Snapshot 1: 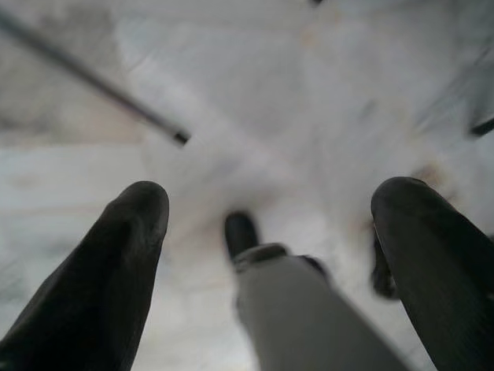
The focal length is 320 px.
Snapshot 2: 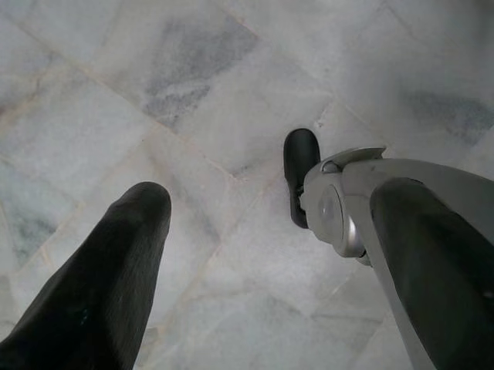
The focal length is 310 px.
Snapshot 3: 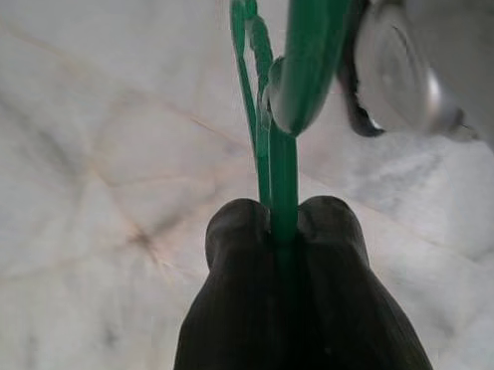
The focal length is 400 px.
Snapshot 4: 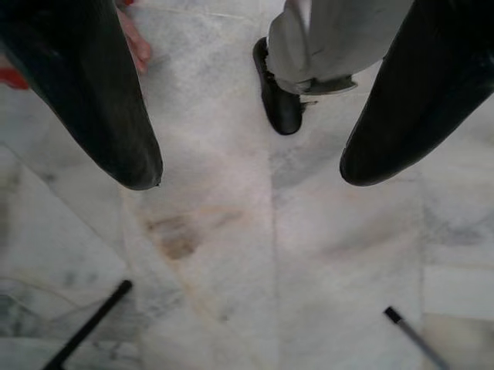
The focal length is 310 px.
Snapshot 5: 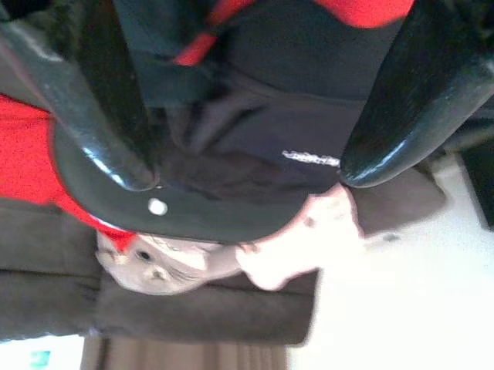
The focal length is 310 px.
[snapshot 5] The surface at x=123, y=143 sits 3.0 inches from the camera.
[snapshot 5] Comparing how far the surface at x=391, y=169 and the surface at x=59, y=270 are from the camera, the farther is the surface at x=59, y=270.
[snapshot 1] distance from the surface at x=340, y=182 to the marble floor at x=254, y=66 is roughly 10.5 inches
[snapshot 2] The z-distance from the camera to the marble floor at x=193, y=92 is 22.9 inches.
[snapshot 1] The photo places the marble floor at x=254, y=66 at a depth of 22.2 inches.
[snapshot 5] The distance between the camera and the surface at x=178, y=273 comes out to 34.1 inches.
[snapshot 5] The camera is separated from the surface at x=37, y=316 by 34.6 inches.
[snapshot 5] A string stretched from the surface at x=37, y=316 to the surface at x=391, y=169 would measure 42.7 inches.
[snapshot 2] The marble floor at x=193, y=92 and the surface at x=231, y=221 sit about 10.3 inches from each other.
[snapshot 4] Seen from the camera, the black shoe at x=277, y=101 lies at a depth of 22.1 inches.
